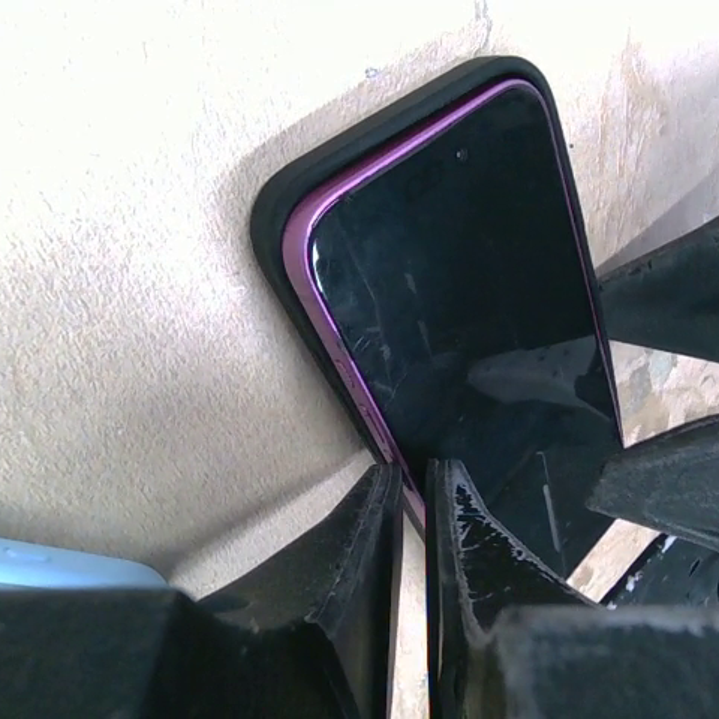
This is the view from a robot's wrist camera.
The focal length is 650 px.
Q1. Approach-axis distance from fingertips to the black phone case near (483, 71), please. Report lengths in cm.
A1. approx. 5.8 centimetres

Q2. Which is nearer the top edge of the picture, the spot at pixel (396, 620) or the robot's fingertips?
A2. the robot's fingertips

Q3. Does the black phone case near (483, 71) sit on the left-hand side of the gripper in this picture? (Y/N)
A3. N

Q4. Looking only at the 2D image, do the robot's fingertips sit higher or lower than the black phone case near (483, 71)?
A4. lower

